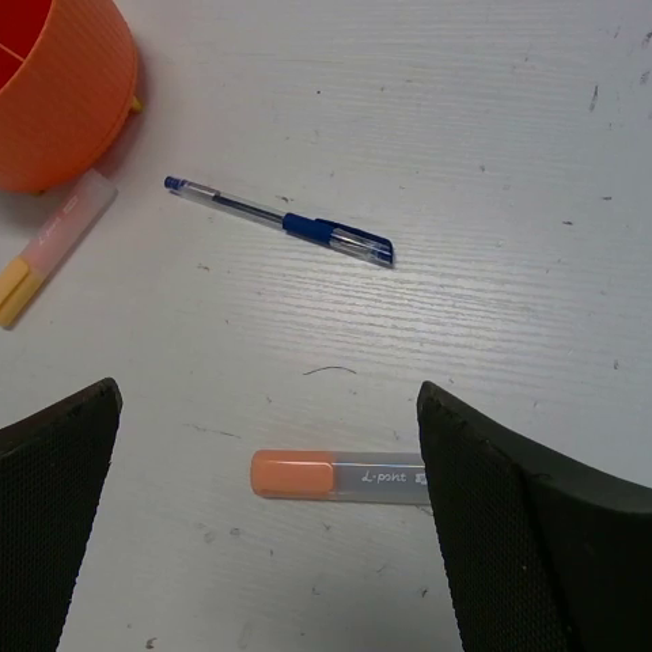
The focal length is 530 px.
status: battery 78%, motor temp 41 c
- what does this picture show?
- a blue pen and two highlighter-style markers lie on a scuffed white surface, with part of an orange container in the top left and dark gripper fingers at the bottom.
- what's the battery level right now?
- 78%
- What does the pale cap at <292, 474> measure lengthwise? Reply in plain English.
- It comes to about 1.7 inches.
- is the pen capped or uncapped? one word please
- capped
- Camera distance of the pale cap at <292, 474>? Reply in plain English.
- Estimated at 10.4 inches.
- the pale cap at <292, 474>, width
Reply in plain English.
- Something like 0.9 inches.
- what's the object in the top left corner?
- it's a round orange container, partly out of frame.
